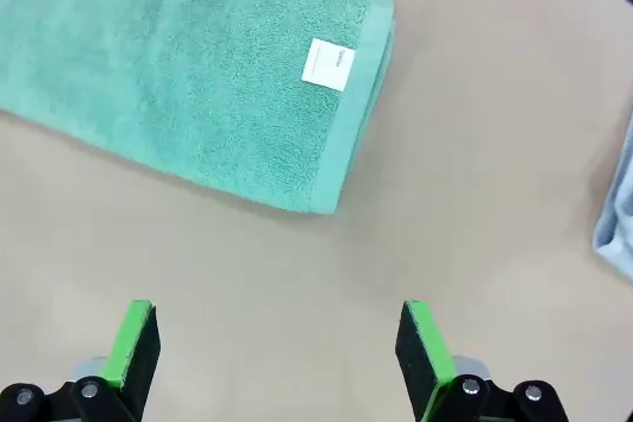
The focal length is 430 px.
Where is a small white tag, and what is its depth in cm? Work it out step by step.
Position in the image: (327, 67)
Endpoints: (307, 59), (350, 71)
Span in the image = √((350 − 307)² + (71 − 59)²) = 45 px
Actual span ≈ 3.2 cm
Distance from the camera = focal length × actual span / span in the image = 430 × 3.2 / 45 = 30.6 cm
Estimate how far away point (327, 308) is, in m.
0.333
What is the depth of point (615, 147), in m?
0.286
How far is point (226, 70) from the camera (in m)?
0.305
